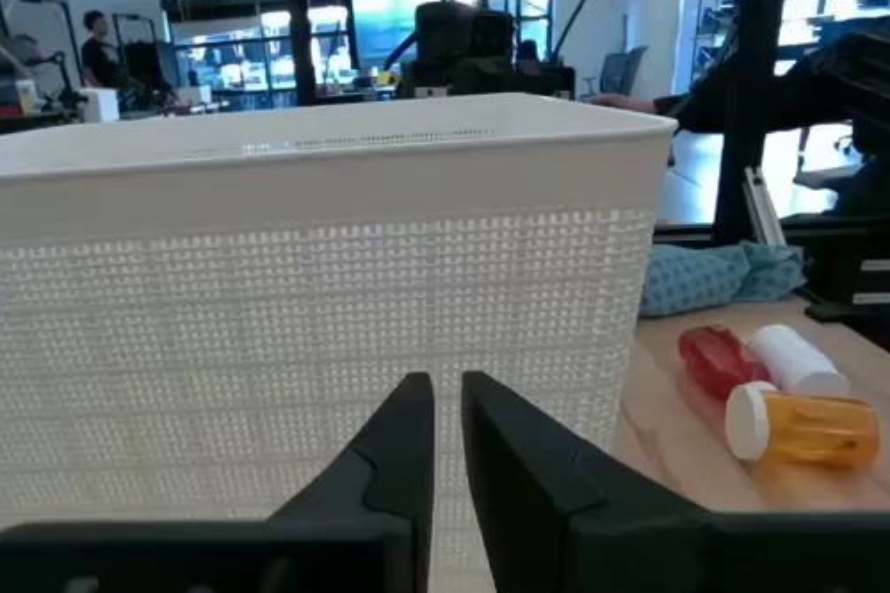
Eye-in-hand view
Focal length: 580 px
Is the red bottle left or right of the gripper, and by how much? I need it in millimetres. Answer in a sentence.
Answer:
Centering the tool tip on the red bottle calls for a sideways translation of 234 mm right.
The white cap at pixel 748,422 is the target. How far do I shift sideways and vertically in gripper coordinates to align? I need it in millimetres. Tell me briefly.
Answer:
Shift 214 mm right and 144 mm down.
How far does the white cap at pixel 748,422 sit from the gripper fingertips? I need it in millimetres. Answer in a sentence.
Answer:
The Euclidean distance from the gripper fingertips to the white cap at pixel 748,422 is 333 mm.
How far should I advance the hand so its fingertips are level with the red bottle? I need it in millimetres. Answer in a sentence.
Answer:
The approach-axis offset between the TCP and the red bottle is 276 mm.
